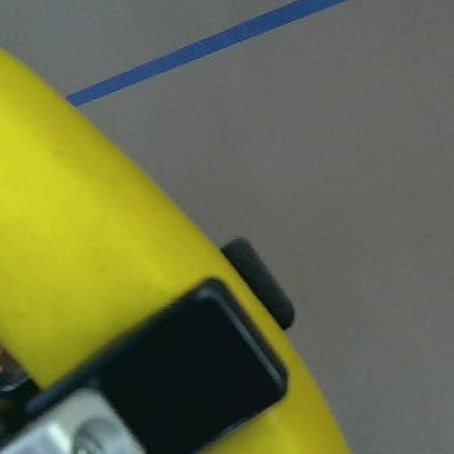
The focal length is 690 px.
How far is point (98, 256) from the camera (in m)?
0.11
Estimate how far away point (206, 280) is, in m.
0.11
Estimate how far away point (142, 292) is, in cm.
10.8
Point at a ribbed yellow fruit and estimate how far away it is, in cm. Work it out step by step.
Position in the image: (29, 215)
Endpoints: (33, 376), (209, 242)
Apparent span = √((209 − 33)² + (376 − 242)²) = 221 px
Physical span ≈ 3.7 cm
Depth = focal length × physical span / apparent span = 690 × 3.7 / 221 = 11.6 cm
